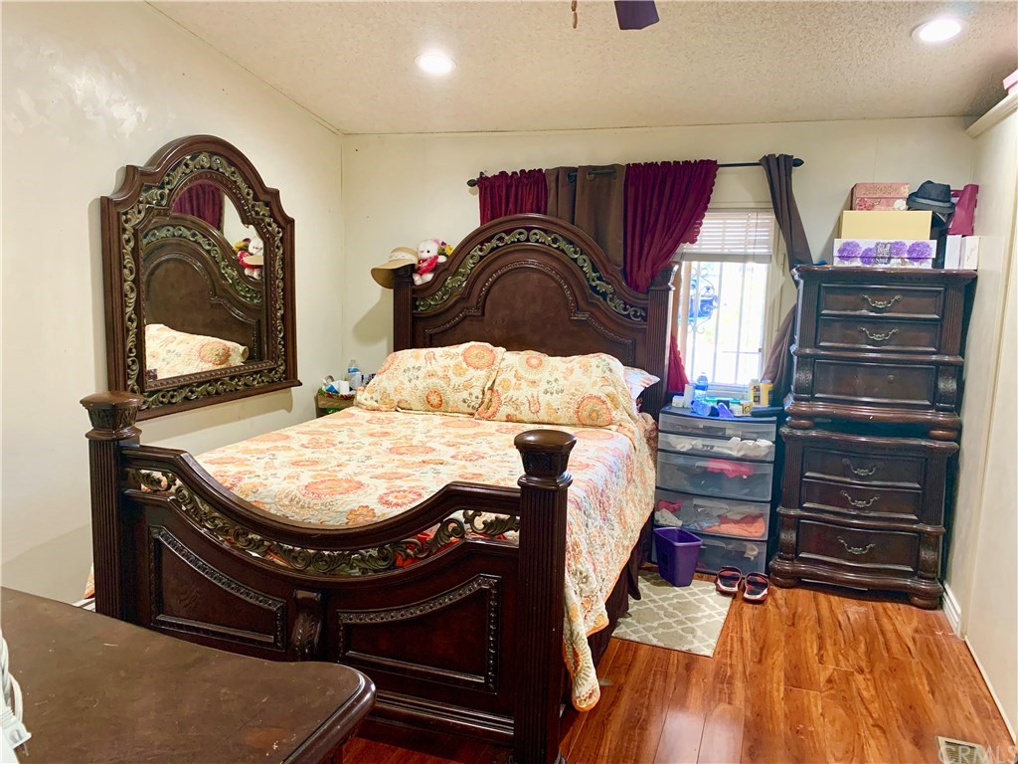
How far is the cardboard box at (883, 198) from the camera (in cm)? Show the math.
Opposite edges: (849, 196), (907, 196)
Actual size: about 27.9 cm
Size in the image = 907 - 849 = 58 px
Focal length: about 760 px
Depth = focal length * actual size / size in the image = 760 * 27.9 / 58 = 365.6 cm
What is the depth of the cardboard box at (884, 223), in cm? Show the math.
Opposite edges: (839, 225), (931, 225)
Actual size: about 43.2 cm
Size in the image = 931 - 839 = 92 px
Depth = focal length * actual size / size in the image = 760 * 43.2 / 92 = 356.9 cm
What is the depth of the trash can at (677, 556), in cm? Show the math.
Opposite edges: (677, 528), (678, 587)
Actual size: about 28.9 cm
Size in the image = sqrt((678 - 677)^2 + (587 - 528)^2) = 59 px
Depth = focal length * actual size / size in the image = 760 * 28.9 / 59 = 372.3 cm
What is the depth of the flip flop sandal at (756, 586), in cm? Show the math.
Opposite edges: (756, 573), (756, 603)
Actual size: about 14.7 cm
Size in the image = 603 - 573 = 30 px
Depth = focal length * actual size / size in the image = 760 * 14.7 / 30 = 372.4 cm
